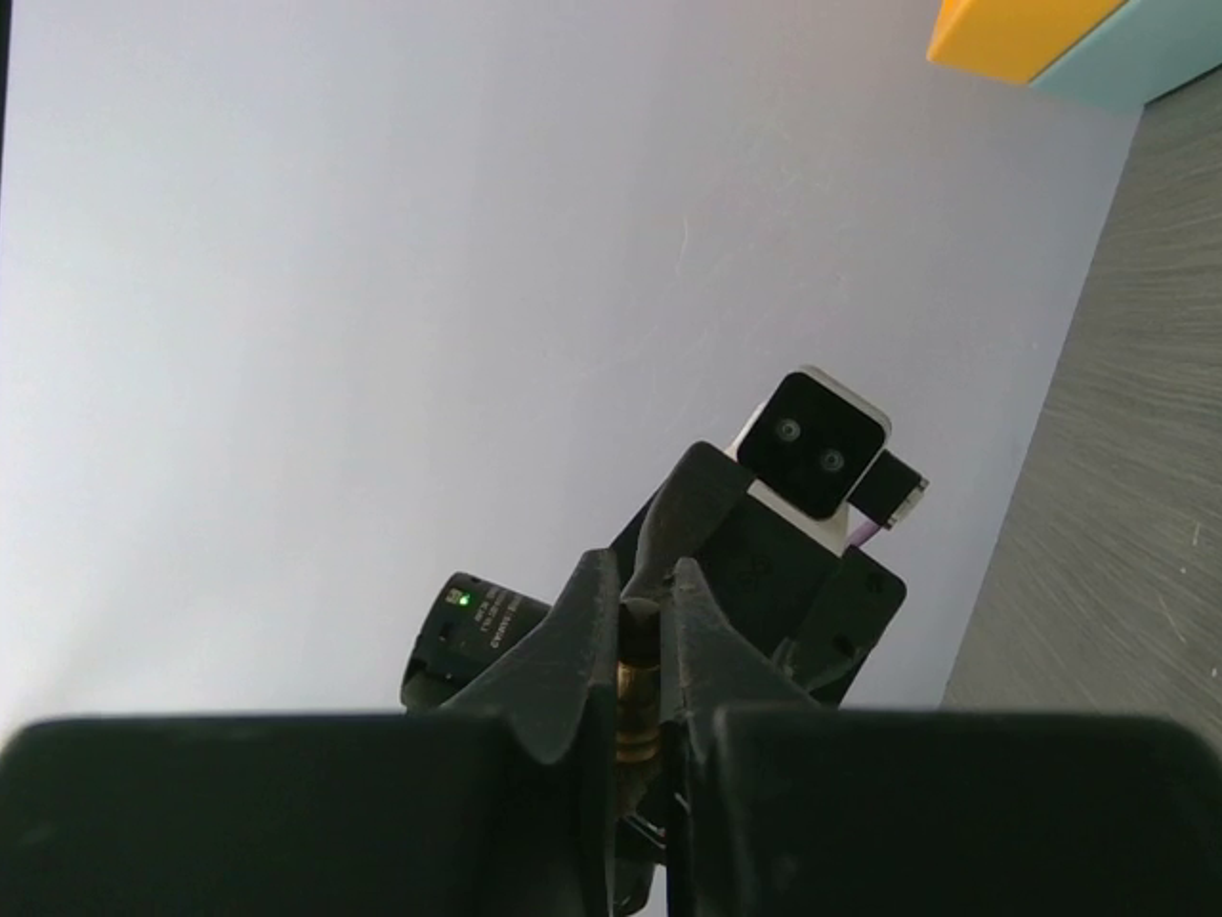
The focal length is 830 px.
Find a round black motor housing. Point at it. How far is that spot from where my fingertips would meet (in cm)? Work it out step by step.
Where the fingertips would meet: at (639, 569), depth ≈ 14.9 cm
Round black motor housing: at (484, 616), depth ≈ 31.2 cm
Ahead = object depth − fingertip depth = 31.2 − 14.9 = 16.3 cm
Right of the fingertips ≈ -6.2 cm
Down from the fingertips ≈ 3.7 cm
Distance = √(ahead² + right² + down²) = √(16.3² + (-6.2)² + 3.7²) = 17.8 cm
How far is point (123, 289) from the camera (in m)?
0.747
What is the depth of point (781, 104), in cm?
64.7
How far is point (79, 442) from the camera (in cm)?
78.5
